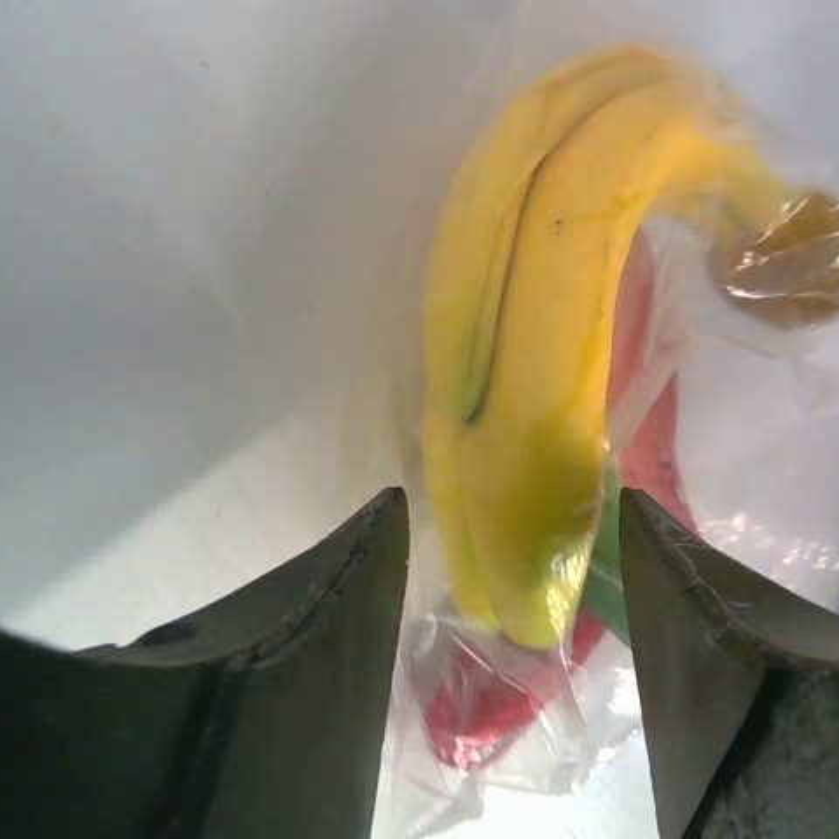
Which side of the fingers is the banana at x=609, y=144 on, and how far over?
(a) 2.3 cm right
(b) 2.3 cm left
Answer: a
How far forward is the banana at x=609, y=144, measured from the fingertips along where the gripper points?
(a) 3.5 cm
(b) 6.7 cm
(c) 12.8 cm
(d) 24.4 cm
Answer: b
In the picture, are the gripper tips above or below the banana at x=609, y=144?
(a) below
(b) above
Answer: a
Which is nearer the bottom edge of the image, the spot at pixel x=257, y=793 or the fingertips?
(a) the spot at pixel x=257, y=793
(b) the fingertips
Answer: a
